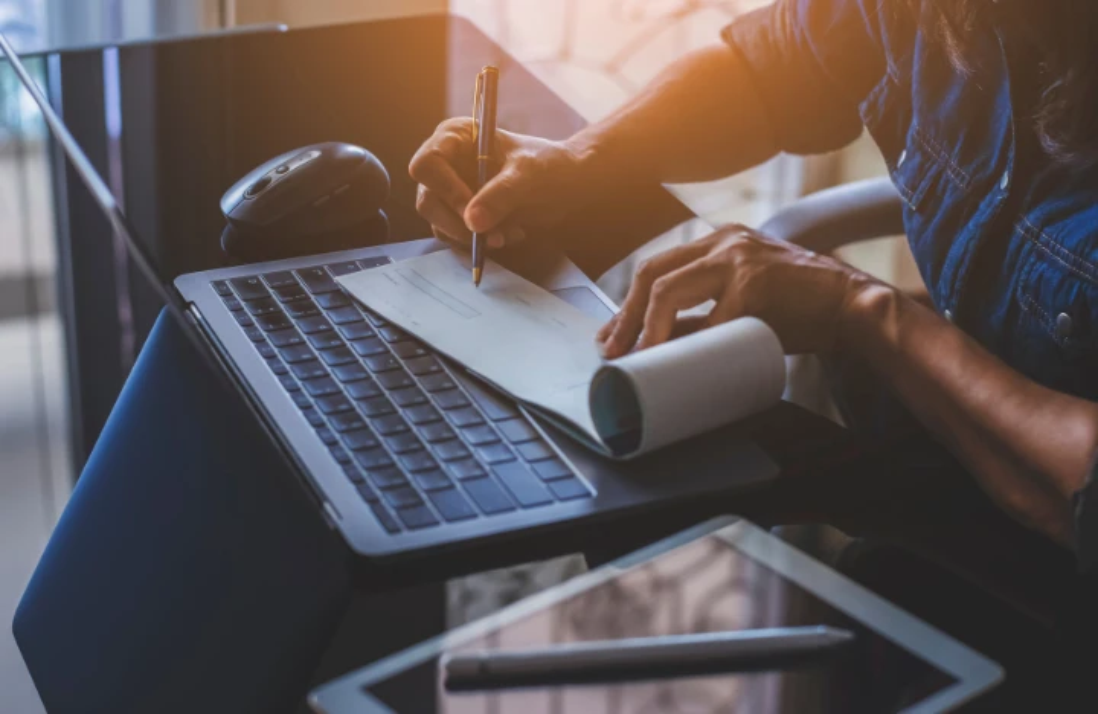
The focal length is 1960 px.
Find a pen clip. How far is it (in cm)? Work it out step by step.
Position in the image: (478, 106)
Opposite edges: (475, 141), (481, 70)
Span in the image = sqrt((481 - 475)^2 + (141 - 70)^2) = 71 px
Physical span: about 3.5 cm
Distance from the camera = focal length * physical span / span in the image = 1960 * 3.5 / 71 = 96.6 cm
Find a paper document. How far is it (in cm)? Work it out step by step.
Position in the image: (571, 357)
Opposite edges: (339, 281), (772, 403)
Span in the image = sqrt((772 - 339)^2 + (403 - 281)^2) = 450 px
Physical span: about 19.0 cm
Distance from the camera = focal length * physical span / span in the image = 1960 * 19.0 / 450 = 82.8 cm
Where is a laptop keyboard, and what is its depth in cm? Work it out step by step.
Position in the image: (394, 405)
Opposite edges: (229, 279), (525, 508)
Span in the image = sqrt((525 - 229)^2 + (508 - 279)^2) = 374 px
Physical span: about 15.5 cm
Distance from the camera = focal length * physical span / span in the image = 1960 * 15.5 / 374 = 81.2 cm
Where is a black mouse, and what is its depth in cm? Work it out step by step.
Position in the image: (307, 203)
Opposite edges: (221, 235), (388, 180)
Span in the image = sqrt((388 - 221)^2 + (235 - 180)^2) = 176 px
Physical span: about 8.7 cm
Distance from the camera = focal length * physical span / span in the image = 1960 * 8.7 / 176 = 96.9 cm
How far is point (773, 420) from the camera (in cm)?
83.3
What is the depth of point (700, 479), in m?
0.779
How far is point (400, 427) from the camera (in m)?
0.800
